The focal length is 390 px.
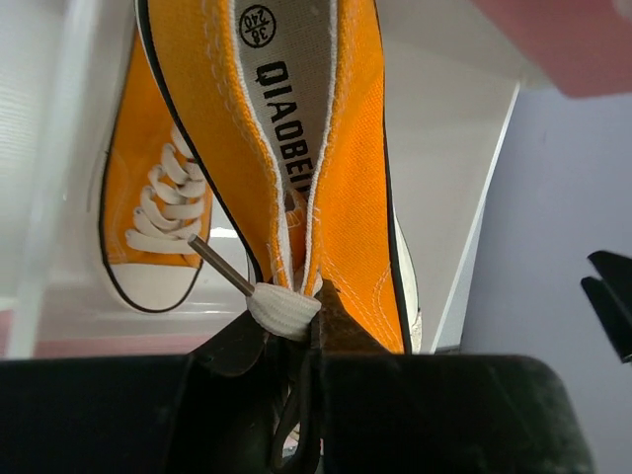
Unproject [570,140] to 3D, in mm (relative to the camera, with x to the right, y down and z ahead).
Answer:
(478, -194, 727)

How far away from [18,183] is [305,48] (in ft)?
0.861

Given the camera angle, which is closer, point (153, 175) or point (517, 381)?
point (517, 381)

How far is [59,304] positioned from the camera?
0.926ft

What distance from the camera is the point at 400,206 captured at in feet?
1.214

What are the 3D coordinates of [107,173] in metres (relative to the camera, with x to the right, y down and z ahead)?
(-0.145, -0.048, 0.263)

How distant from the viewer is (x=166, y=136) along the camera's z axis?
0.253 metres

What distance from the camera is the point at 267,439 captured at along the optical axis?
7.2 centimetres

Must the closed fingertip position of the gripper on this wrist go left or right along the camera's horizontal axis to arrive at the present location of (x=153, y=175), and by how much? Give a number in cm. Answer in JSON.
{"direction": "left", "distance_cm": 10.5}

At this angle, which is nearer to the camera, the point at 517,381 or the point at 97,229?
the point at 517,381

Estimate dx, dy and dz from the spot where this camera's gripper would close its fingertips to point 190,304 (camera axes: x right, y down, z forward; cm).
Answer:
(-11.3, 4.1, 20.6)

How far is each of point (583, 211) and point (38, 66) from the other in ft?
2.660

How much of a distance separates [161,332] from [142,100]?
7.37 inches

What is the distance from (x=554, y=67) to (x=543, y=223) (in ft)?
1.952

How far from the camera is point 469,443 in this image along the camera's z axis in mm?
29

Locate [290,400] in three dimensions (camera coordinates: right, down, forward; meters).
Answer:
(-0.008, 0.044, 0.106)

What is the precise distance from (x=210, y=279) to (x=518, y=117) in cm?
74.2

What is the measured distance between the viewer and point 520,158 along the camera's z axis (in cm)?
79.1

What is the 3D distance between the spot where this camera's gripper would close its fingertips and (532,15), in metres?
0.170

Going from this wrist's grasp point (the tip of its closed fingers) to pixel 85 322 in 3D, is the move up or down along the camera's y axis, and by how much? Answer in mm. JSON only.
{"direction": "down", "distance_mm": 45}

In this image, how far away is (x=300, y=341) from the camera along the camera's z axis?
0.322 ft

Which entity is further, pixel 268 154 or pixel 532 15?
pixel 532 15

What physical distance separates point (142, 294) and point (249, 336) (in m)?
0.231

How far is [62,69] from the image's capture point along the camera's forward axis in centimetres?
24.9

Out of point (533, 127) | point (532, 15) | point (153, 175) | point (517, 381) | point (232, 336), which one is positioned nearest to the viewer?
point (517, 381)

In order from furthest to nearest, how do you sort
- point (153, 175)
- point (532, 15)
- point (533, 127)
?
1. point (533, 127)
2. point (153, 175)
3. point (532, 15)

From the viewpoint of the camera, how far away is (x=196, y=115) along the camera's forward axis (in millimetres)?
102
